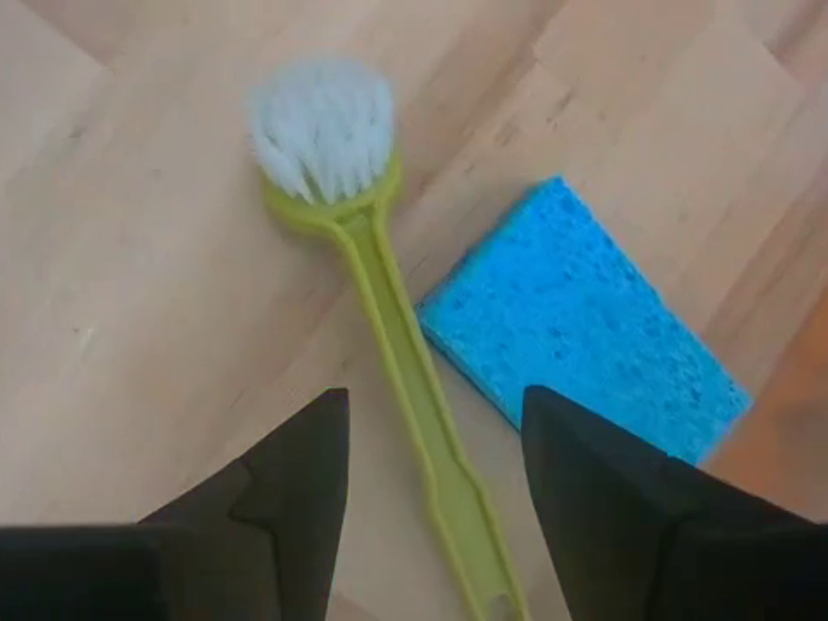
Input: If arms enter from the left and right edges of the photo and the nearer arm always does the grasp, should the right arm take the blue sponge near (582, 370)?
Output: yes
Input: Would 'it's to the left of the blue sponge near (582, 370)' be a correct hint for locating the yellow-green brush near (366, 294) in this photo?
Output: yes
